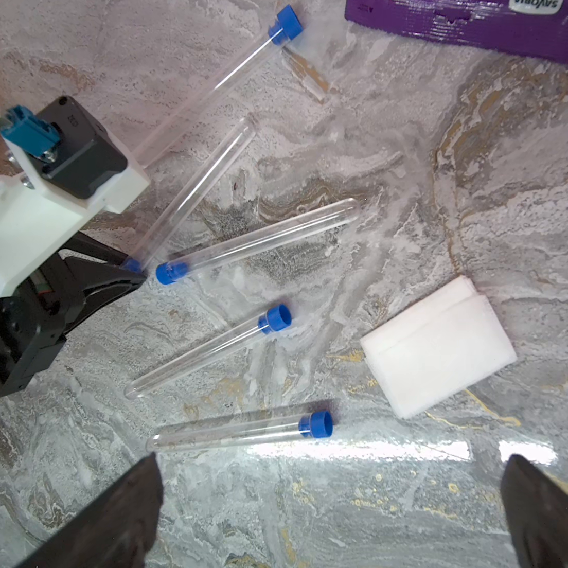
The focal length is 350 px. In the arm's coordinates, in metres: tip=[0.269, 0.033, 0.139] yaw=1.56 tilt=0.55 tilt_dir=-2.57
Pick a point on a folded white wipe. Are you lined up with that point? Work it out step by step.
Folded white wipe: pixel (435, 350)
Spot straight below the gripper: (391, 366)
Error right in the picture ≈ 0.026 m
Error up in the picture ≈ 0.011 m
Picture right, in the arm's axes = (cos(yaw), sin(yaw)) = (cos(1.56), sin(1.56)) = (0.011, 1.000)
Picture up, in the arm's axes = (-sin(yaw), cos(yaw)) = (-1.000, 0.011)
Move = error right * picture right + error up * picture up = 0.026 * (0.011, 1.000) + 0.011 * (-1.000, 0.011) = (-0.011, 0.026) m
Target = tip + move = (0.269, 0.033) + (-0.011, 0.026) = (0.258, 0.059) m
Length of the move = sqrt((-0.011)^2 + 0.026^2) = 0.028 m
Lined up (within 0.02 m)? 0.028 >= 0.02, so no
